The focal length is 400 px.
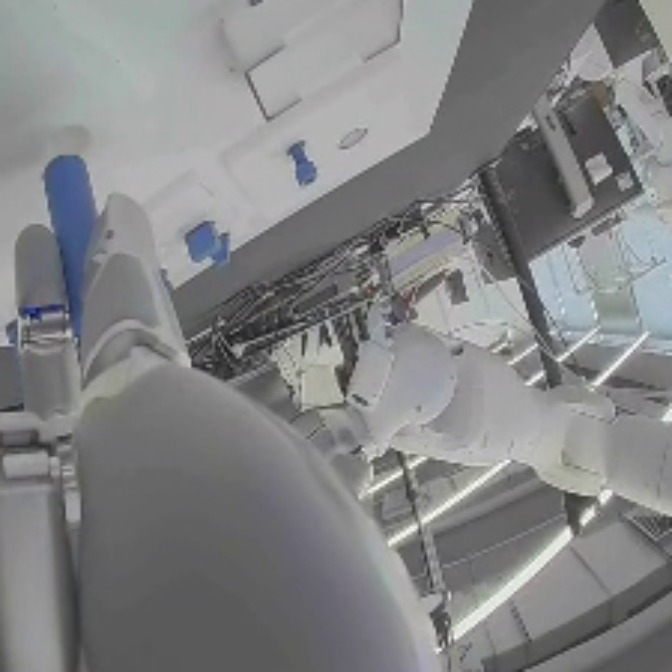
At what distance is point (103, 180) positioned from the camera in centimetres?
16.2

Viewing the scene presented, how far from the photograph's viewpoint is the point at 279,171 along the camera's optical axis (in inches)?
10.39

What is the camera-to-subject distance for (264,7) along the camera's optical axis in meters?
0.120

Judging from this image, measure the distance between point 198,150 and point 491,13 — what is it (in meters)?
0.195

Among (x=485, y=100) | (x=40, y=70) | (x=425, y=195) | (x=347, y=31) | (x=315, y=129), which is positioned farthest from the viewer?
(x=425, y=195)

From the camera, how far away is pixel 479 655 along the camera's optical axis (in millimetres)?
2806

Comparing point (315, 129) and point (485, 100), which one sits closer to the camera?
point (315, 129)

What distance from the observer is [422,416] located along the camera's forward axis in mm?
412

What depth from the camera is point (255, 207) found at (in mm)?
299

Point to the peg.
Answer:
[73,207]

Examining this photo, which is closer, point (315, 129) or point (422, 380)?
point (315, 129)

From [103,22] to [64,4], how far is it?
1.5 centimetres

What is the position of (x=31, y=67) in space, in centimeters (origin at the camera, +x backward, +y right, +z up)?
(-8.8, -8.5, 6.9)

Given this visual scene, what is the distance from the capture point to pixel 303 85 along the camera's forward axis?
162 millimetres

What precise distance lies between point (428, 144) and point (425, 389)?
0.639 feet

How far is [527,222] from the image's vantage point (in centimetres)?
130.7

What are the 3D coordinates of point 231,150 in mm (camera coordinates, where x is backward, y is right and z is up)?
(-205, -52, 81)

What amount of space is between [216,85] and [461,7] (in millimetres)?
144
